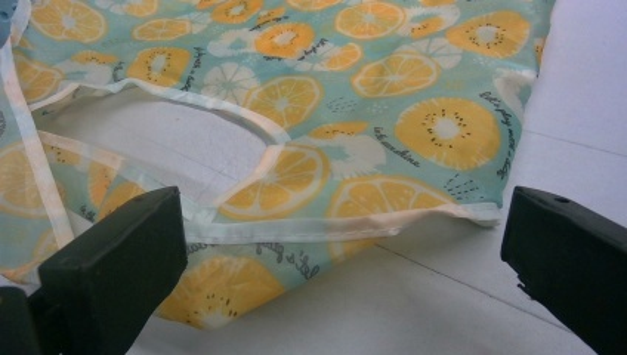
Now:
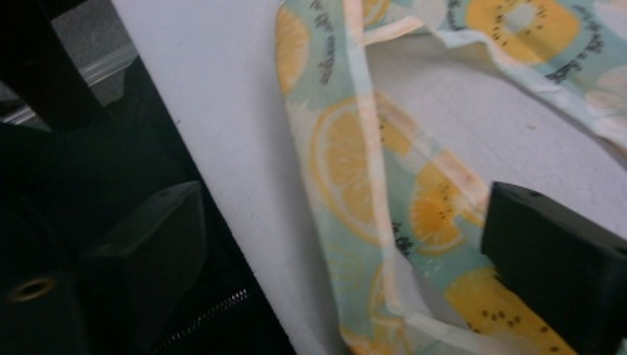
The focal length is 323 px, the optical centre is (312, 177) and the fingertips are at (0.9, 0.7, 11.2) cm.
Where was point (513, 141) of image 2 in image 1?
[166, 131]
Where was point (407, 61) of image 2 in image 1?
[100, 112]
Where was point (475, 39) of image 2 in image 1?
[126, 82]
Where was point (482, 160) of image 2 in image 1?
[146, 149]
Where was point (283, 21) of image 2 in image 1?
out of view
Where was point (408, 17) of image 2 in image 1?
[71, 84]
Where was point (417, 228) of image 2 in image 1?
[95, 202]
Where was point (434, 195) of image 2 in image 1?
[99, 178]
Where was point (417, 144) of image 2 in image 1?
[82, 153]
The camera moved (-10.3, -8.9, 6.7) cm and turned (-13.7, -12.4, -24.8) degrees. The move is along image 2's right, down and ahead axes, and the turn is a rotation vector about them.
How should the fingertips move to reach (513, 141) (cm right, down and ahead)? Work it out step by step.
In image 1: (166, 131)
Lens distortion: small
Corrected for the turn = (166, 131) rotated by (13.7, 12.4, 24.8) degrees = (283, 11)
Disparity in x = 283 - 513 = -230 px
Pixels from centre = 283 - 312 = -29 px
Depth = (focal length × move right - pixels from centre × move ahead) / disparity = (323 × (-10.3) - (-29) × 6.7) / (-230) = (-3326.9 - (-194.3)) / (-230) = -3132.6 / (-230) = 13.6 cm
Right of the camera = (x - centre x) × depth / focal length = (513 - 312) × 13.6 / 323 = 8.5 cm
Down from the camera = (y - centre y) × depth / focal length = (141 - 177) × 13.6 / 323 = -1.5 cm
From the fingertips = (right, down, depth) - fingertips = (8.5, -1.5, 13.6) - (0.9, 0.7, 11.2) = (7.6, -2.2, 2.4) cm
Is that point where the fingertips would close? no
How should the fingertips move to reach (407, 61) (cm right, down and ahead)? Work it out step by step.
In image 1: (100, 112)
Lens distortion: small
Corrected for the turn = (100, 112) rotated by (13.7, 12.4, 24.8) degrees = (232, -33)
Disparity in x = 232 - 407 = -175 px
Pixels from centre = 232 - 312 = -80 px
Depth = (focal length × move right - pixels from centre × move ahead) / disparity = (323 × (-10.3) - (-80) × 6.7) / (-175) = (-3326.9 - (-536)) / (-175) = -2790.9 / (-175) = 15.9 cm
Right of the camera = (x - centre x) × depth / focal length = (407 - 312) × 15.9 / 323 = 4.7 cm
Down from the camera = (y - centre y) × depth / focal length = (61 - 177) × 15.9 / 323 = -5.7 cm
From the fingertips = (right, down, depth) - fingertips = (4.7, -5.7, 15.9) - (0.9, 0.7, 11.2) = (3.8, -6.4, 4.7) cm
Is that point where the fingertips would close? no
